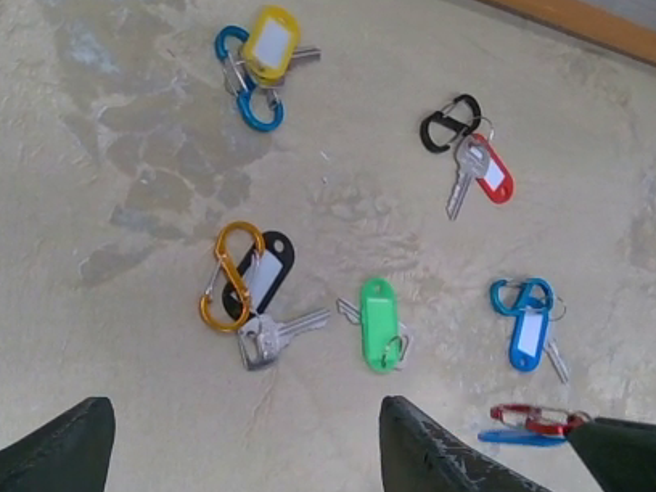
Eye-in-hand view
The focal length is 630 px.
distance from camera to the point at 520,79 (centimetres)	43
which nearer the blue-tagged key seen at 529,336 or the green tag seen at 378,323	green tag
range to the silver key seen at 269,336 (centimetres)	29
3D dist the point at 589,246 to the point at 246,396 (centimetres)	28
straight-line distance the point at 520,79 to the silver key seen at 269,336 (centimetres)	25
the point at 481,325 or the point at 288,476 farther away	point at 481,325
